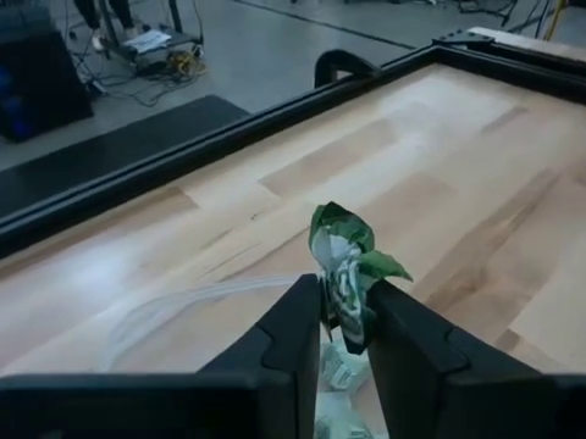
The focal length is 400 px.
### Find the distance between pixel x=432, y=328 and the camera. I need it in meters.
0.072 m

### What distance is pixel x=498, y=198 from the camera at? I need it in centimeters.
31.1 cm

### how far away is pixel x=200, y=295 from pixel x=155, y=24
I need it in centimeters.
402.8 cm

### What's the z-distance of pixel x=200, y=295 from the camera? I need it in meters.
0.258 m

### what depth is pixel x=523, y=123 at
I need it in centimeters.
39.8 cm

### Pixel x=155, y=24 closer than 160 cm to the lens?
no

